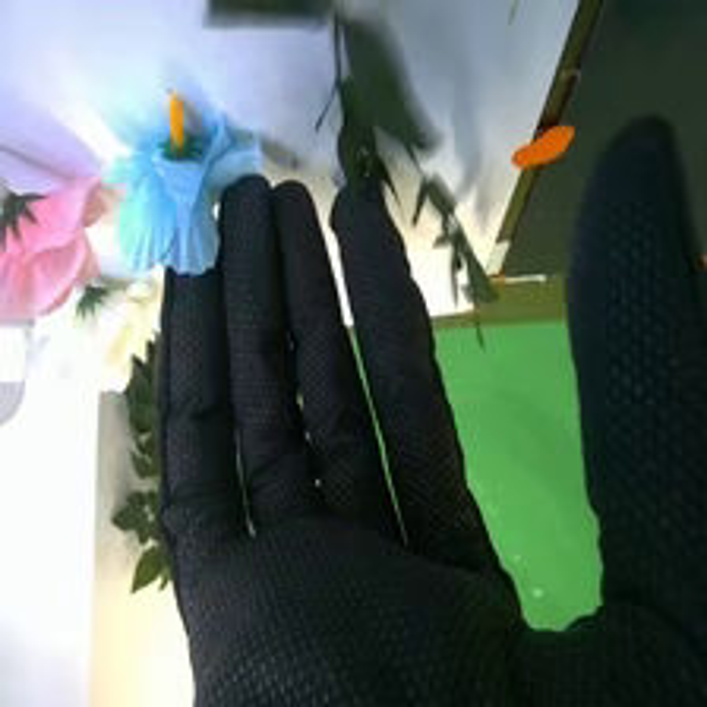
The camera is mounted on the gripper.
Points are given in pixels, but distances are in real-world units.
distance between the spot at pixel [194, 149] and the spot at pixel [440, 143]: 3.2 in.
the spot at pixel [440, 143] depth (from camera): 4.7 in.
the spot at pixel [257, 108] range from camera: 4.2 in.
